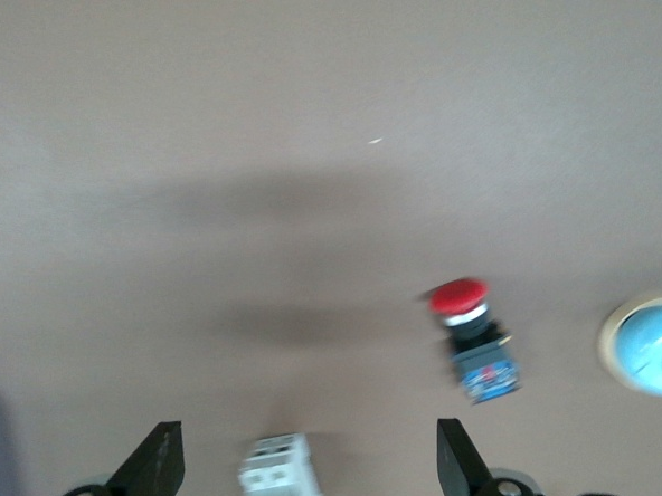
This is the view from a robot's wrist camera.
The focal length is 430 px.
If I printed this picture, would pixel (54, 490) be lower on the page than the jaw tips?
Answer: Yes.
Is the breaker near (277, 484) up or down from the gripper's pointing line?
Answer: Move the gripper down.
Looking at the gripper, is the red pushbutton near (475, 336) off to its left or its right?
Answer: right
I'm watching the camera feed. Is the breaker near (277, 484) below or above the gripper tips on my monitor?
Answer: The breaker near (277, 484) appears below the gripper tips in the photo.
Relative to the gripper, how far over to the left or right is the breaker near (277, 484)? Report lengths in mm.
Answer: 30 mm left, more or less.
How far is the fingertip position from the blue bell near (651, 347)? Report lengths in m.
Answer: Close to 0.232 m.
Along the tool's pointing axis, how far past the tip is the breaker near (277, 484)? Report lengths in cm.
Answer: 12.7 cm ahead.
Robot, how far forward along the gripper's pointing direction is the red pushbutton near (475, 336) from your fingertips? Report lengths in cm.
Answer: 12.0 cm.
